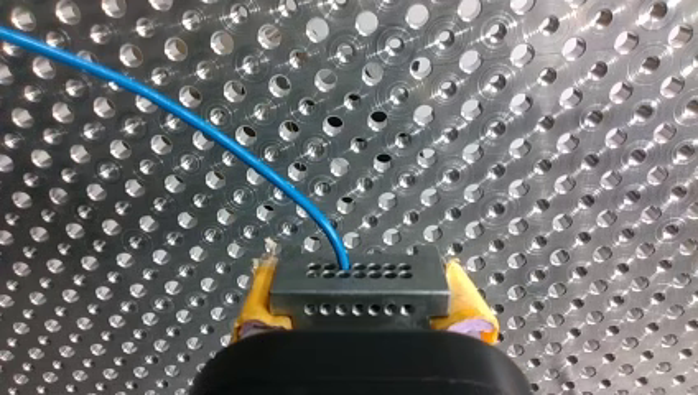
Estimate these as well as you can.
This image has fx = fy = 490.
- How much distance separates the camera from the connector at column 359, row 280?
- 11.5 centimeters
- Between pixel column 285, row 83 and the connector at column 359, row 280, what's the distance?
- 12.3 centimeters
- the counter at column 578, row 124 further than 10 centimeters from cam
- Yes
- depth check: pixel column 534, row 371 vs pixel column 285, row 83, which is farther
- Pixel column 534, row 371
- Between pixel column 609, row 374 and pixel column 591, row 173, which is at greater depth?
- Pixel column 609, row 374
- Tell me if pixel column 290, row 231 is beyond 50 centimeters from the camera.
- No
